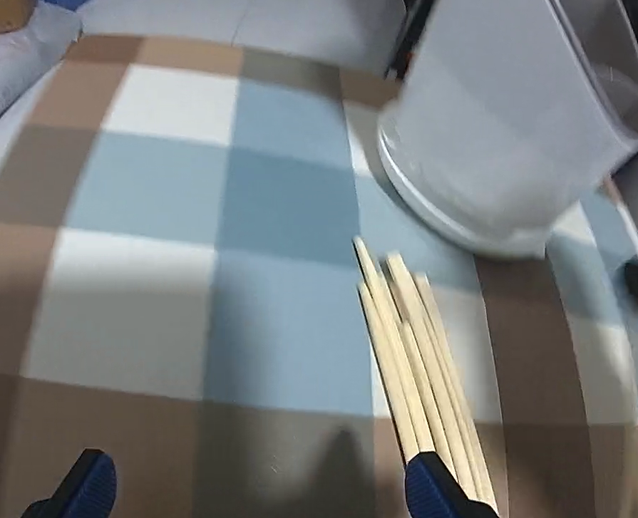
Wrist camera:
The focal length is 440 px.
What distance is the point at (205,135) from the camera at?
0.204 m
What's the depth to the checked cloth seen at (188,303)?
0.153 m
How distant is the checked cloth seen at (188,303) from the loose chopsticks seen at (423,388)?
0.095 m
